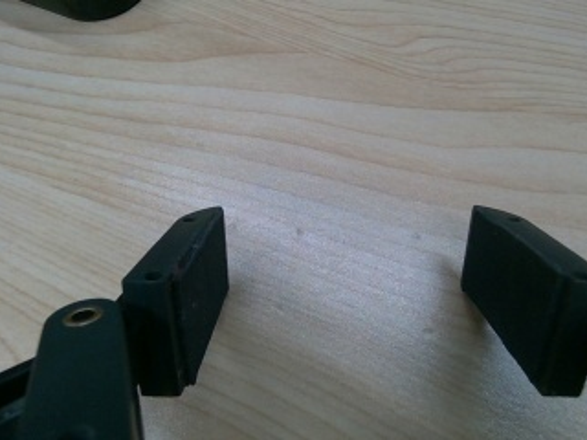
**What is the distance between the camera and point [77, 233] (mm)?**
About 118 millimeters from the camera.

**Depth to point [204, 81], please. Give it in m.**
I'd say 0.145 meters.

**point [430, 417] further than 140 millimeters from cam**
No.

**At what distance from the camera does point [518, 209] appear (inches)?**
Looks like 4.4 inches.

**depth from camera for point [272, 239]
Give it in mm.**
Depth: 113 millimeters.

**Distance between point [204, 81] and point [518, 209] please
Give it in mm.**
Just about 113 millimeters.

